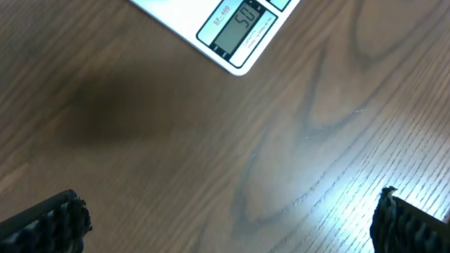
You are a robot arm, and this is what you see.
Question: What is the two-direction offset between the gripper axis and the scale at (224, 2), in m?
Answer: Left by 0.008 m, then up by 0.030 m.

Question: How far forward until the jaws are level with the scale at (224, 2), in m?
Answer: Approximately 0.249 m.

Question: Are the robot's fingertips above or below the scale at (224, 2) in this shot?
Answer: Below.

